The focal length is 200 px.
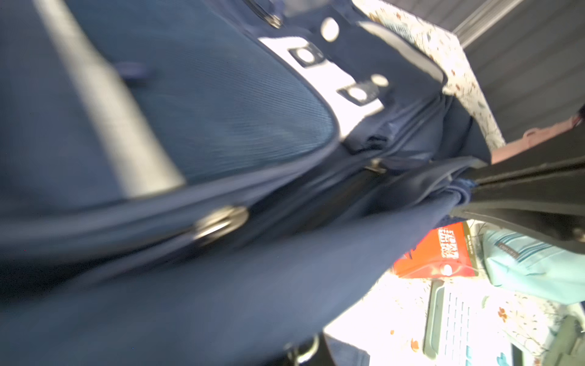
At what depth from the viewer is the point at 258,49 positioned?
125 mm

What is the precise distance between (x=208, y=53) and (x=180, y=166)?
0.07 m

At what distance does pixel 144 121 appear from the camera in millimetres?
68

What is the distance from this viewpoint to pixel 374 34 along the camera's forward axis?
226mm

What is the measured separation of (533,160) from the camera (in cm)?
9.6

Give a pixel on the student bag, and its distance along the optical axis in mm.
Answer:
(221, 127), 79 mm

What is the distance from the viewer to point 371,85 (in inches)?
7.04

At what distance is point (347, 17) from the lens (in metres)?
0.23

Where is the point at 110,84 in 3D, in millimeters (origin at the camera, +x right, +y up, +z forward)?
(-63, 32, 71)

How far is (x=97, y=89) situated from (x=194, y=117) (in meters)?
0.03

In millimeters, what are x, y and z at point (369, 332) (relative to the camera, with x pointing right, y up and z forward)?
(77, -140, 205)

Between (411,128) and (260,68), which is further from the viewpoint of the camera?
(411,128)

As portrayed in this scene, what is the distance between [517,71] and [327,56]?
602mm

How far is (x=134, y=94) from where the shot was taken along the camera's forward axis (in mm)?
73

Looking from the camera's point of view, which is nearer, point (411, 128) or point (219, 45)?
point (219, 45)

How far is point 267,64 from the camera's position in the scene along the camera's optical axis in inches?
4.69

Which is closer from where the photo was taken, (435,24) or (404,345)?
(404,345)
